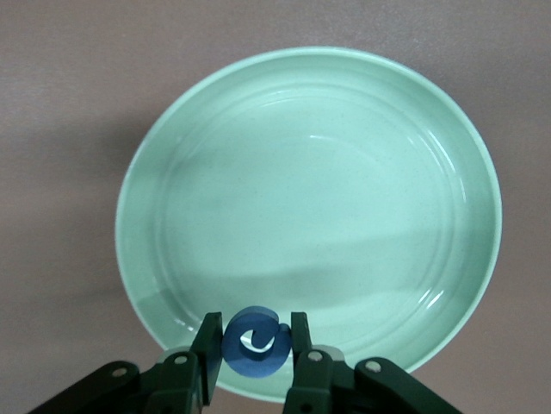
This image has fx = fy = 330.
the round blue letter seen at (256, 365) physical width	3.1 centimeters
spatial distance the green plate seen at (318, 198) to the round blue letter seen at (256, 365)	9.0 centimeters
